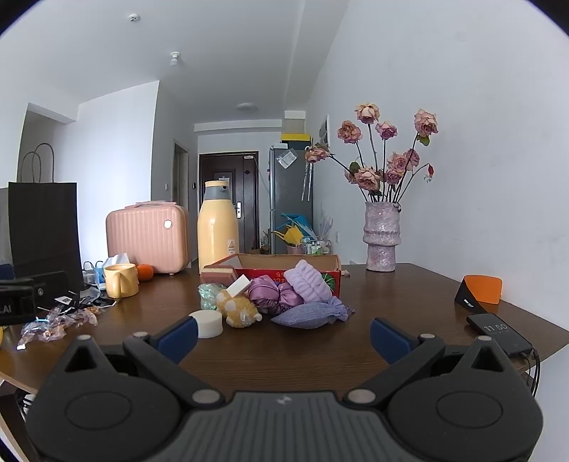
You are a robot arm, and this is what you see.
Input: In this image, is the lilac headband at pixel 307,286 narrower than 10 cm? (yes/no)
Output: yes
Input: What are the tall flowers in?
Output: a pinkish-grey vase
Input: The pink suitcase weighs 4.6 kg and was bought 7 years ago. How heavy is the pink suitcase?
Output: 4.6 kg
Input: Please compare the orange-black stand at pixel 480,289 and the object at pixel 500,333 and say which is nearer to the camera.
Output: object at pixel 500,333
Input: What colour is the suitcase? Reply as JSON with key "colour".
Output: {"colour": "pink"}
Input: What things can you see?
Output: A pink suitcase, a yellow bottle-like container, a vase of flowers, a yellow mug, a pile of soft-looking items, a red box and a dark door.
